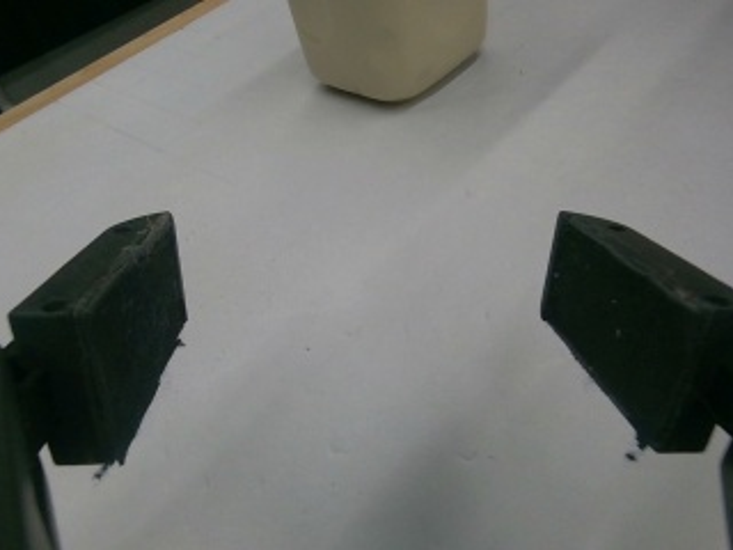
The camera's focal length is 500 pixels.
**Question:** Depth of the cup @ (388, 42) from the viewer?
**Answer:** approx. 22.7 cm

**Question:** Measured from the camera, is the spot at (647, 285) farther than the spot at (351, 283)?
**Answer:** nope

**Question:** As seen in the photo, which lies farther from the camera: the spot at (708, 303) or the spot at (615, 429)?
**Answer:** the spot at (615, 429)

**Question:** the camera and the spot at (30, 221) less than 10 cm apart?
**Answer:** nope

